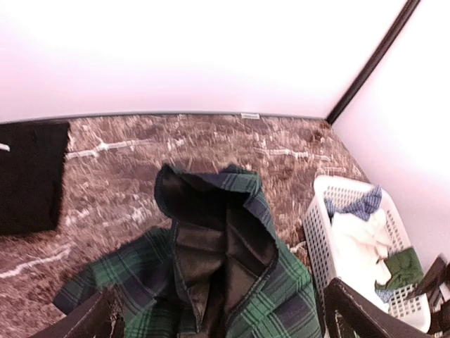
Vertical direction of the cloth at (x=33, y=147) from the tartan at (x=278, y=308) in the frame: up
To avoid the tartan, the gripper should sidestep left.
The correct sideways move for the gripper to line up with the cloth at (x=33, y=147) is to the left.
